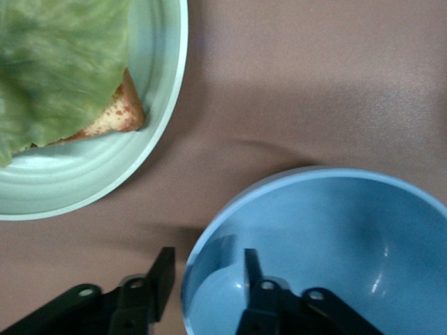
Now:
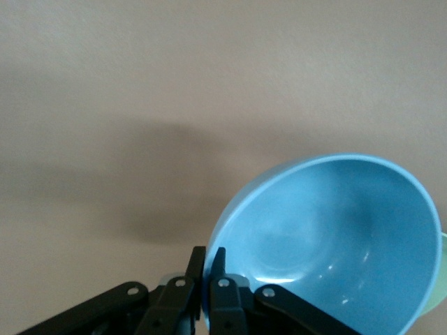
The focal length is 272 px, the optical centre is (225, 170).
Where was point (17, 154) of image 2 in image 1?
out of view
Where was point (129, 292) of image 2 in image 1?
on the gripper
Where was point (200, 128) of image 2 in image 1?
out of view
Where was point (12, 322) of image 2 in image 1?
out of view
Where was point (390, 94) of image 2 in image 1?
out of view
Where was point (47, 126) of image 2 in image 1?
out of view
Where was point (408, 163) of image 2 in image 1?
out of view
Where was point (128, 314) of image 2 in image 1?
on the gripper
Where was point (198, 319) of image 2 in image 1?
on the gripper
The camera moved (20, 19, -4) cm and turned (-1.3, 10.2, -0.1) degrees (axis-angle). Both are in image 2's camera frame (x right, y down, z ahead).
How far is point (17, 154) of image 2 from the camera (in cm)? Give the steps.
In image 1: out of view, so can't triangulate
Depth by eye ≈ 26.5 cm
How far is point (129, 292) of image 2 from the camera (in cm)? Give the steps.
In image 1: it moves with the camera, so can't triangulate
Depth by eye ≈ 10.9 cm
